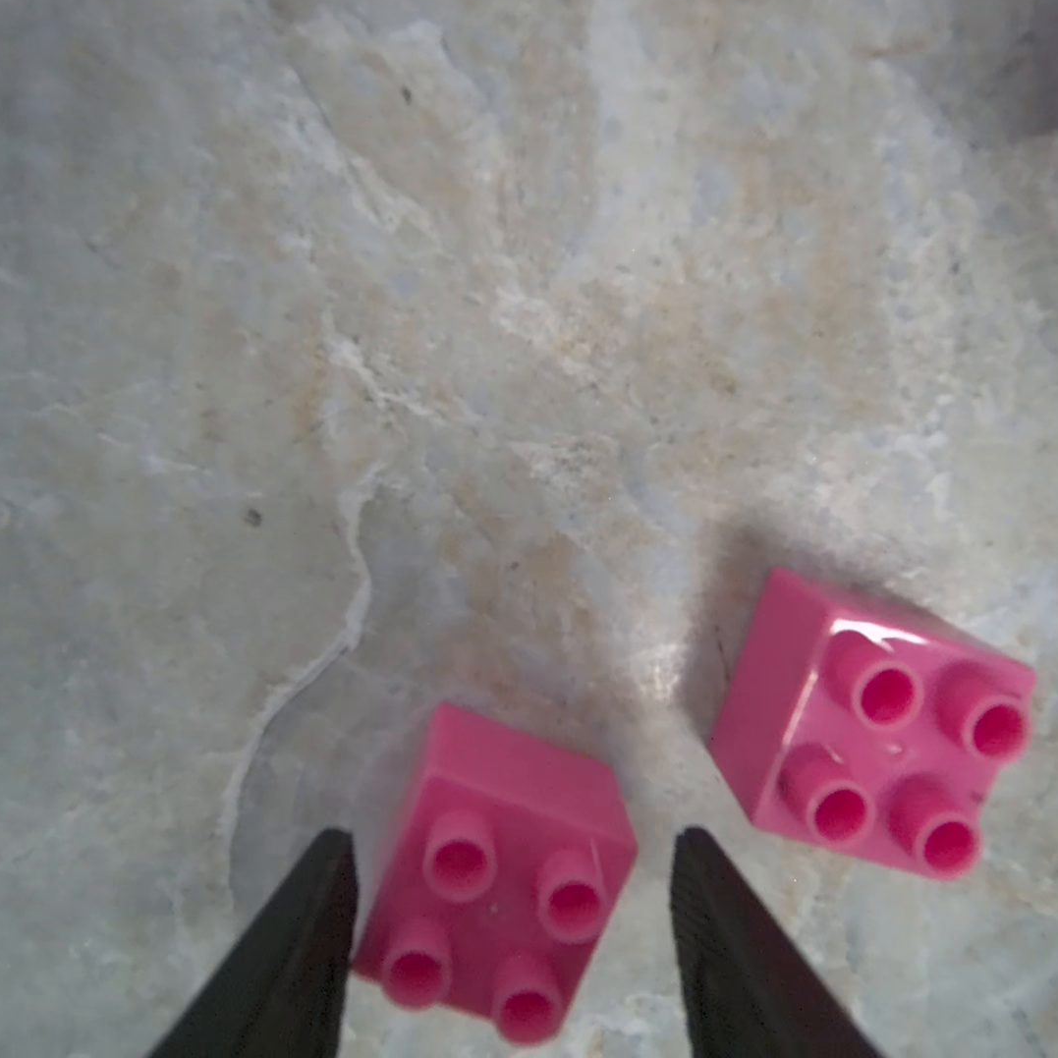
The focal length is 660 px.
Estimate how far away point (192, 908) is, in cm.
11.0
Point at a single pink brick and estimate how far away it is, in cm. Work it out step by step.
Pixel: (493, 890)
Endpoints: (394, 843), (609, 920)
Span in pixels = √((609 − 394)² + (920 − 843)²) = 228 px
Real span ≈ 2.9 cm
Distance from the camera = focal length × real span ÷ span in pixels = 660 × 2.9 ÷ 228 = 8.4 cm
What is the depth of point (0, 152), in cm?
9.2
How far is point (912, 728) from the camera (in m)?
0.089
